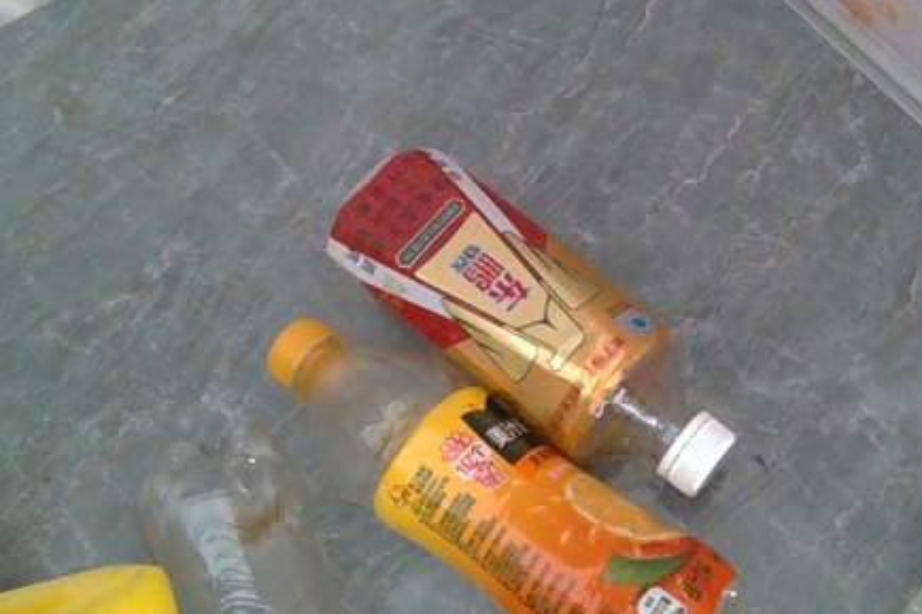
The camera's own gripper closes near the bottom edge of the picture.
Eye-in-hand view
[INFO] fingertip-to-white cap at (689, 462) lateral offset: right: 3.7 cm
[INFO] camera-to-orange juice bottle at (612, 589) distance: 27.1 cm
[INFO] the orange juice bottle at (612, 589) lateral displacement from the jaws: right: 0.8 cm
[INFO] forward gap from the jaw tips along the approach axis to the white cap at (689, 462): 17.9 cm
